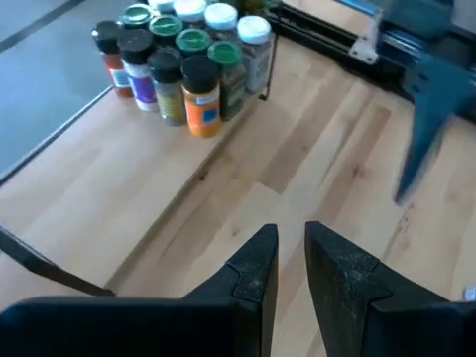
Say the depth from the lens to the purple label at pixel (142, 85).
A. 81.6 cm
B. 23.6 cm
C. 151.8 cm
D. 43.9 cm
D.
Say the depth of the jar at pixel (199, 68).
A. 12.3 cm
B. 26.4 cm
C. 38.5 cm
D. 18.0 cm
C.
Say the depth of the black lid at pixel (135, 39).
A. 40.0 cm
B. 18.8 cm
A.
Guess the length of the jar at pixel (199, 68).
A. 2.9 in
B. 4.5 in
B.
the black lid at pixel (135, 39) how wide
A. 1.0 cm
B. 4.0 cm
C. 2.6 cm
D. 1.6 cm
B.
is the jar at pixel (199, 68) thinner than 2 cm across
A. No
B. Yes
A.
